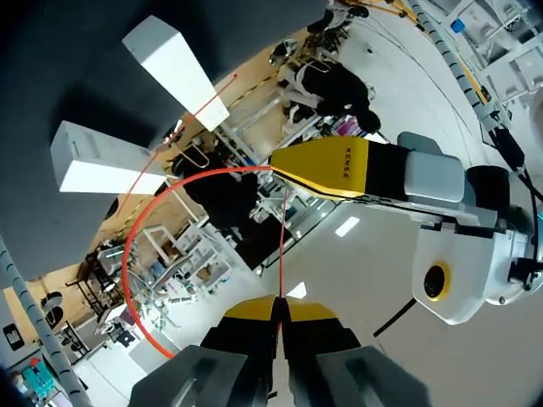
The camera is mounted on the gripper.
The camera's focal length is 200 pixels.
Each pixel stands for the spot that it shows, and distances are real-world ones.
Point (359, 214) and point (424, 106) are 3.32 metres apart.
Along the camera's viewing axis, point (424, 106) is 1.88 metres out.
Along the camera's viewing axis, point (223, 131) is 2.30 metres out.
Comparing how far point (348, 293) and point (359, 214) are from the camera, the farther is point (359, 214).
Measured from the camera, the closer of point (149, 304) and point (269, 276) is point (149, 304).
Point (366, 135) appears at a camera distance of 2.23 metres.
A string stretched from point (149, 304) to point (366, 135) would measure 3.71 metres.
